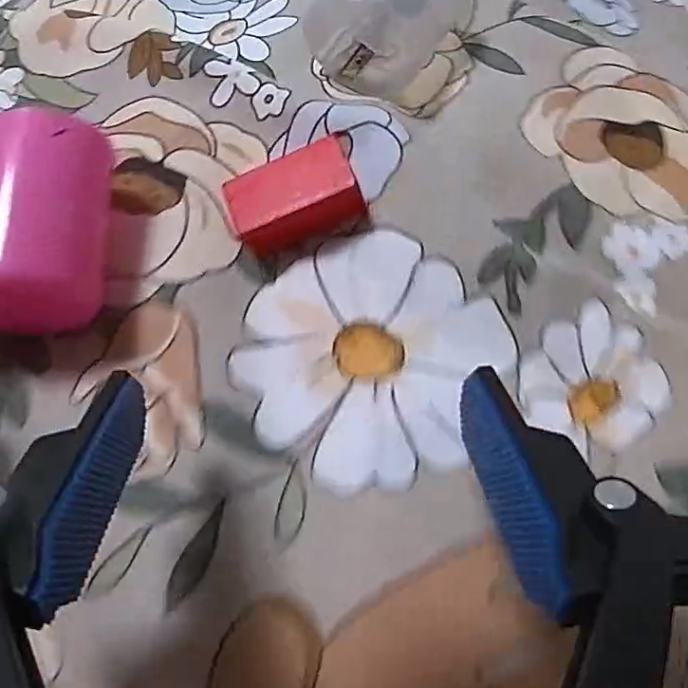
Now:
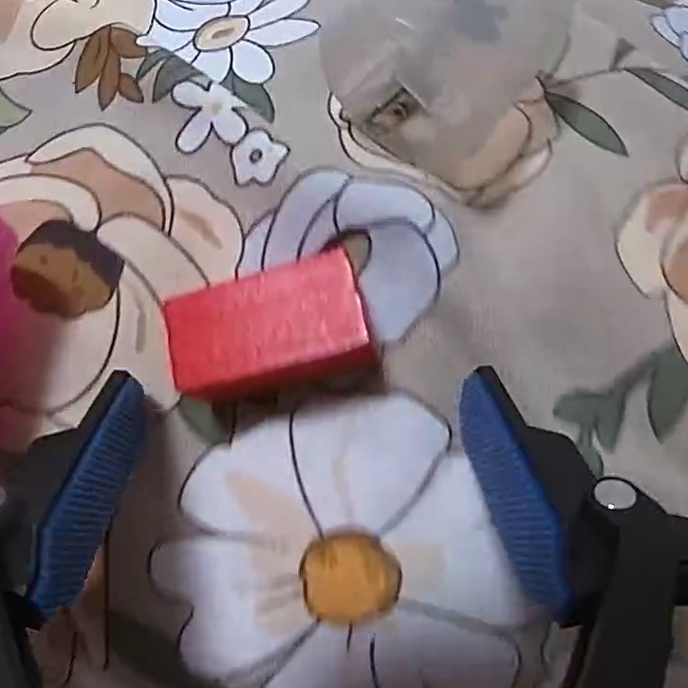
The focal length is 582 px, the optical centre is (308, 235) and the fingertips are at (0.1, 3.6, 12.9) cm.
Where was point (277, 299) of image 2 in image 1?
[297, 169]
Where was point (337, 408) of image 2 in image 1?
[343, 244]
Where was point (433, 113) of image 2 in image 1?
[383, 61]
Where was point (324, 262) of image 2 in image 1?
[323, 144]
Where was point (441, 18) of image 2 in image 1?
out of view
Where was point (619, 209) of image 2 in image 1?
[521, 106]
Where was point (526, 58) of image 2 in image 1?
[445, 21]
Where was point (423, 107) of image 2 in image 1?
[377, 56]
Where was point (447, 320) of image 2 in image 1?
[409, 182]
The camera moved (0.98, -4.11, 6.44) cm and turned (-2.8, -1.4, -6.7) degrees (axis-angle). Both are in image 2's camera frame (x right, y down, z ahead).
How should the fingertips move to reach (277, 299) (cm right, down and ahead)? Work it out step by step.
Match in image 1: (297, 169)
Lens distortion: small
Without the rotation = (297, 169) rotated by (2.8, 1.4, 6.7) degrees = (321, 140)
Parallax in y = 140 − 299 = -159 px
Pixels from centre = 140 − 235 = -95 px
Depth = (focal length × move down − pixels from centre × move ahead) ÷ parallax = (582 × (-4.11) − (-95) × 6.44) ÷ (-159) = (-2392.02 − (-611.8)) ÷ (-159) = -1780.22 ÷ (-159) = 11.2 cm
Right of the camera = (x − centre x) × depth ÷ focal length = (277 − 308) × 11.2 ÷ 582 = -0.6 cm
Down from the camera = (y − centre y) × depth ÷ focal length = (299 − 235) × 11.2 ÷ 582 = 1.2 cm
From the fingertips = (right, down, depth) − fingertips = (-0.6, 1.2, 11.2) − (0.1, 3.6, 12.9) = (-0.7, -2.4, -1.7) cm
Is that point where the fingertips would close? no
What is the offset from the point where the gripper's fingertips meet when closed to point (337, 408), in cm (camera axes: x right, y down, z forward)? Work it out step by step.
Match in image 1: (343, 244)
Lens distortion: small
Without the rotation = (343, 244) rotated by (2.8, 1.4, 6.7) degrees = (358, 220)
Parallax in y = 220 − 408 = -188 px
Pixels from centre = 220 − 235 = -15 px
Depth = (focal length × move down − pixels from centre × move ahead) ÷ parallax = (582 × (-4.11) − (-15) × 6.44) ÷ (-188) = (-2392.02 − (-96.6)) ÷ (-188) = -2295.42 ÷ (-188) = 12.2 cm
Right of the camera ≈ 0.6 cm
Down from the camera ≈ 3.8 cm
From the fingertips = (right, down, depth) − fingertips = (0.6, 3.8, 12.2) − (0.1, 3.6, 12.9) = (0.5, 0.2, -0.7) cm
Is that point where the fingertips would close? yes
